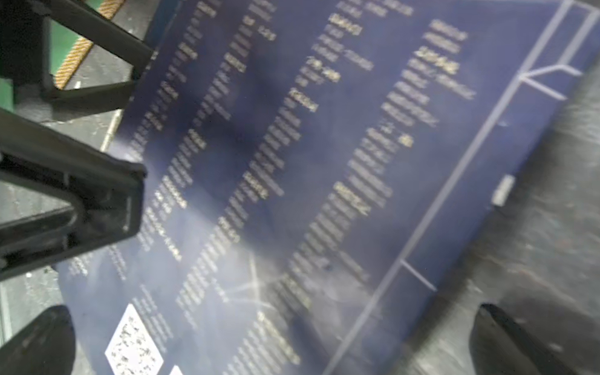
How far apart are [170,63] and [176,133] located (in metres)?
0.028

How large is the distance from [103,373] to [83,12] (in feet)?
0.458

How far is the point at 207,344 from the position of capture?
0.143m

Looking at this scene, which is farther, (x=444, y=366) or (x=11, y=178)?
(x=444, y=366)

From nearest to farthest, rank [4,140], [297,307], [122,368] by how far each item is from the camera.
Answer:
[4,140] < [297,307] < [122,368]

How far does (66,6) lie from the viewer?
6.17 inches

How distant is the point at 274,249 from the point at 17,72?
137mm

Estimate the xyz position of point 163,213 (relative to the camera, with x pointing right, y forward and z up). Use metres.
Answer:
(-0.053, 0.157, -0.009)

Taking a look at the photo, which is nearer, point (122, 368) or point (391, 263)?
point (391, 263)

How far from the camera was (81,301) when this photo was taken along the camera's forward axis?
0.188m

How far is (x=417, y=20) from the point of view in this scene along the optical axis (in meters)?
0.103

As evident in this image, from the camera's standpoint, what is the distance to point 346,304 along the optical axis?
0.115 meters

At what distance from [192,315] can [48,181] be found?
71mm

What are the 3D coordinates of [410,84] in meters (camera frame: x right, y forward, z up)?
(0.028, 0.104, 0.025)

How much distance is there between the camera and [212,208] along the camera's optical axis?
0.143 meters

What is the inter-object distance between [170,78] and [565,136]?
132mm

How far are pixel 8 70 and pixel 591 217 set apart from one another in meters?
0.210

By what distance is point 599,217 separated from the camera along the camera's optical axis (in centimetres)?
9.6

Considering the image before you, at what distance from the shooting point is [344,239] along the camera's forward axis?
0.378 ft

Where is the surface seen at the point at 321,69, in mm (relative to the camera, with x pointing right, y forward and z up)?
(6, 119, 33)

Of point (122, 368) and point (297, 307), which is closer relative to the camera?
point (297, 307)

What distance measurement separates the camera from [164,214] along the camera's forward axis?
0.157 meters

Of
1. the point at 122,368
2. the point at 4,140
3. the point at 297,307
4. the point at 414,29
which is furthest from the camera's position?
the point at 122,368
